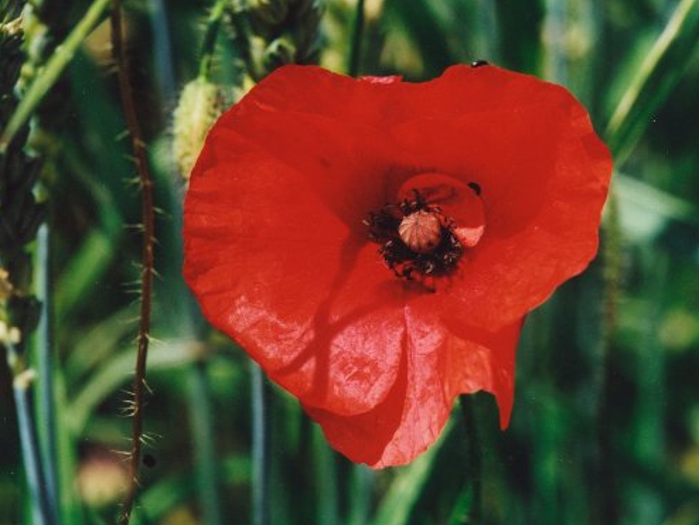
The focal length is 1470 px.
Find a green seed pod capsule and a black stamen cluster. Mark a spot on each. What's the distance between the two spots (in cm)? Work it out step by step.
Green seed pod capsule: at (194, 122), depth: about 25.0 cm
Black stamen cluster: at (405, 254), depth: about 26.3 cm
Offset across the image: about 4.2 cm
Depth offset = 26.3 - 25.0 = 1.3 cm
Total distance = sqrt(offset across the image^2 + depth offset^2) = sqrt(4.2^2 + 1.3^2) = 4.4 cm
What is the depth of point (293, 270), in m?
0.250
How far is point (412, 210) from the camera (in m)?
0.268
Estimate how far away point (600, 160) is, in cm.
23.1
